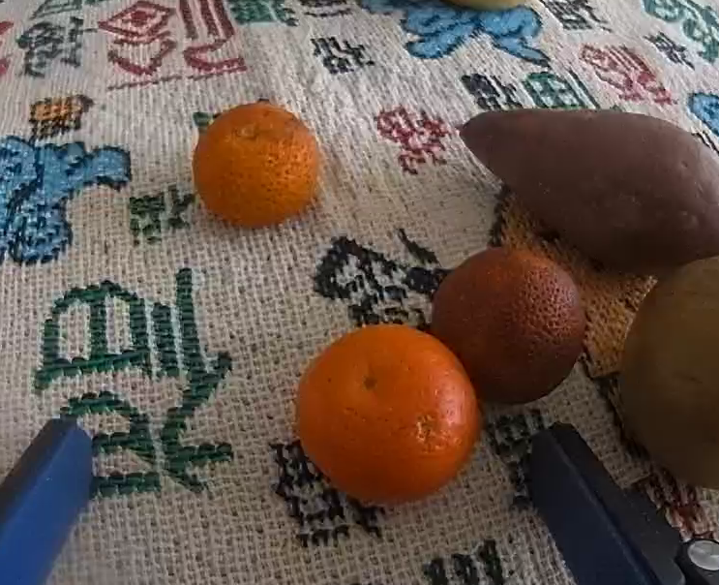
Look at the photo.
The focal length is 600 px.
- Which of the two, point column 527, row 30 or point column 658, row 202, is further from the camera?
(A) point column 658, row 202
(B) point column 527, row 30
- B
- Order point column 165, row 167 and point column 515, row 570 by distance to the camera: which is closest?
(A) point column 515, row 570
(B) point column 165, row 167
- A
- point column 505, row 134 further than 20 cm from cam
(A) Yes
(B) No
- B
